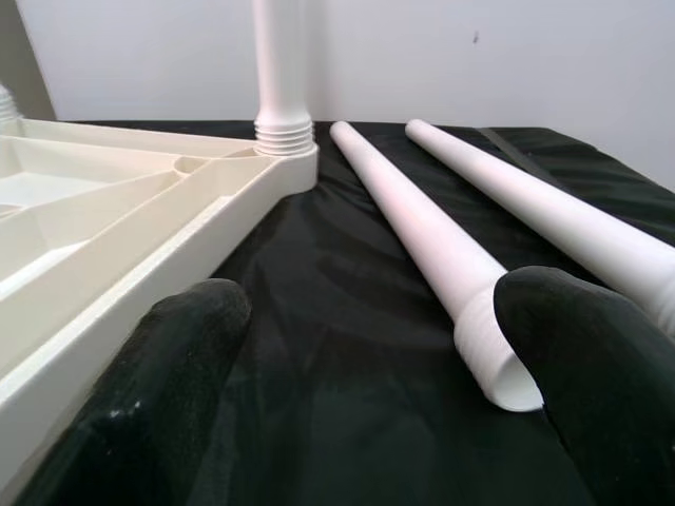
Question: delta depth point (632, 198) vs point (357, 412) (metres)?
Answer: 0.230 metres.

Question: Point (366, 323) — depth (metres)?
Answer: 0.229 metres.

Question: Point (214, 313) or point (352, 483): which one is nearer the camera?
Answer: Point (214, 313).

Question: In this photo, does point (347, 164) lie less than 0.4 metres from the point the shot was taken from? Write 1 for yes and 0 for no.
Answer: 0

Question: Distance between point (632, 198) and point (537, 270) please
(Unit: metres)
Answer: 0.398 metres.

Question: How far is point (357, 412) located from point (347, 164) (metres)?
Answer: 0.359 metres.

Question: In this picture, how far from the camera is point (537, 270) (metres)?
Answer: 0.093 metres.

